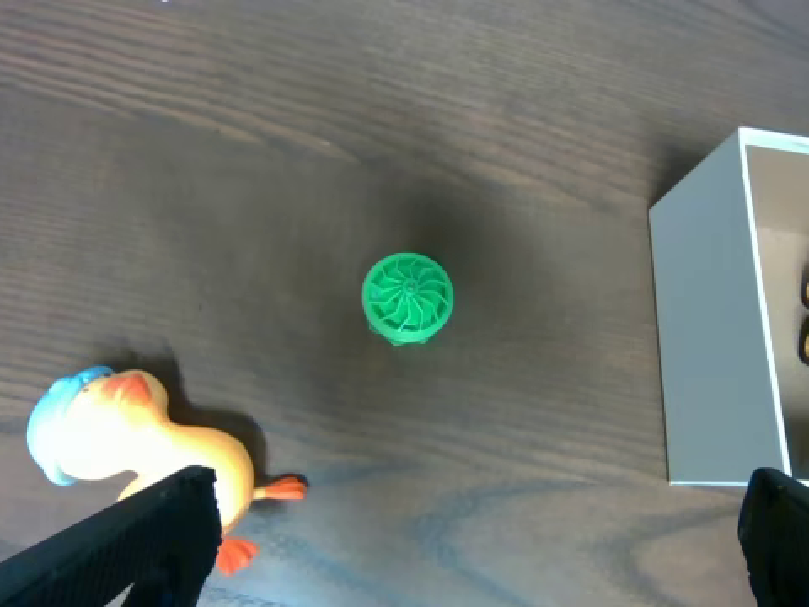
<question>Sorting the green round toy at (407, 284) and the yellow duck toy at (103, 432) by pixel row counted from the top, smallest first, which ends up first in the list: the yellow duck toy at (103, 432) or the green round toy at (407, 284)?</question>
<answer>the green round toy</answer>
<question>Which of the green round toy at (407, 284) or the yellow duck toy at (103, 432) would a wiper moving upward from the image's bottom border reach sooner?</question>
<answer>the yellow duck toy</answer>
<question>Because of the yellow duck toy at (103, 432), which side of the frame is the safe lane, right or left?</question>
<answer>right</answer>
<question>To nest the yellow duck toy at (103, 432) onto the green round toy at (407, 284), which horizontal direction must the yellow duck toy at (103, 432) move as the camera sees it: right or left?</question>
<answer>right</answer>
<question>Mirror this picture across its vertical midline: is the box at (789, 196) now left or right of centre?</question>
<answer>left</answer>
